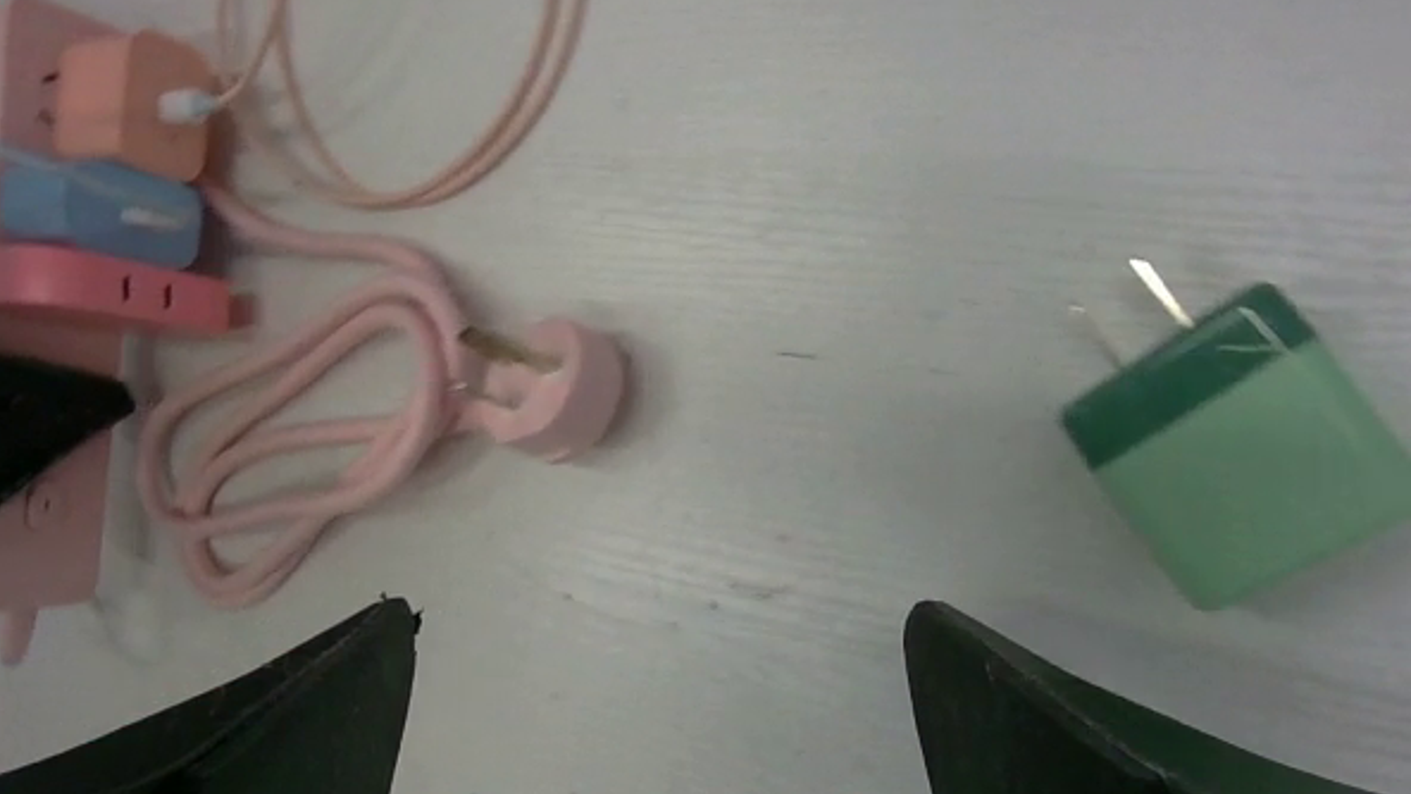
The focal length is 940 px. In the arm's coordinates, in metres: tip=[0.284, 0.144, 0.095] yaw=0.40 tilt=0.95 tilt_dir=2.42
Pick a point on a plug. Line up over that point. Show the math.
Plug: pixel (1233, 442)
Spot straight below the gripper: (846, 570)
Gap right in the image ≈ 0.079 m
Gap up in the image ≈ 0.030 m
Image right, in the arm's axes = (cos(yaw), sin(yaw)) = (cos(0.40), sin(0.40)) = (0.921, 0.389)
Image up, in the arm's axes = (-sin(yaw), cos(yaw)) = (-0.389, 0.921)
Move = gap right · image right + gap up · image up = 0.079 · (0.921, 0.389) + 0.030 · (-0.389, 0.921) = (0.061, 0.058) m
Target = tip + move = (0.284, 0.144) + (0.061, 0.058) = (0.345, 0.202) m
Distance to move = √(0.061² + 0.058²) = 0.084 m
Already lined up (within 0.02 m)? 0.084 ≥ 0.02, so no
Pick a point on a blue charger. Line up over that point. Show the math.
Blue charger: pixel (106, 208)
Spot straight below the gripper: (846, 570)
Gap right in the image ≈ -0.211 m
Gap up in the image ≈ 0.101 m
Image right, in the arm's axes = (cos(yaw), sin(yaw)) = (cos(0.40), sin(0.40)) = (0.921, 0.389)
Image up, in the arm's axes = (-sin(yaw), cos(yaw)) = (-0.389, 0.921)
Move = gap right · image right + gap up · image up = -0.211 · (0.921, 0.389) + 0.101 · (-0.389, 0.921) = (-0.234, 0.011) m
Target = tip + move = (0.284, 0.144) + (-0.234, 0.011) = (0.050, 0.155) m
Distance to move = √((-0.234)² + 0.011²) = 0.234 m
Already lined up (within 0.02 m)? 0.234 ≥ 0.02, so no
